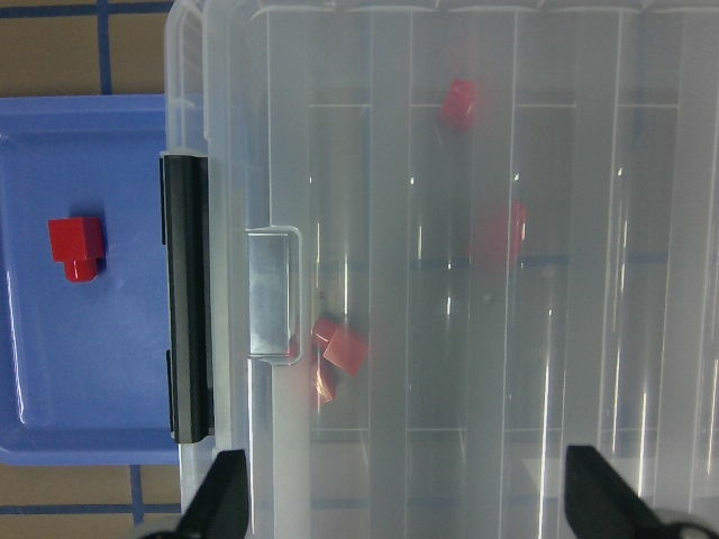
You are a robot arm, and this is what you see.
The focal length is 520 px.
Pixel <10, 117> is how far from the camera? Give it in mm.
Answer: Approx. 453 mm.
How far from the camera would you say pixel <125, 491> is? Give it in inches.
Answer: Approx. 20.1 in.
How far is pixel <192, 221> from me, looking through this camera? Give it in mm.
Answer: Approx. 304 mm.
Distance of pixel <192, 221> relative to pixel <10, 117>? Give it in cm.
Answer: Approx. 27.7 cm.
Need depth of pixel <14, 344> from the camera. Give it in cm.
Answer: Approx. 49.4 cm.
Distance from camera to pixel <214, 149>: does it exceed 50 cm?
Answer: No.
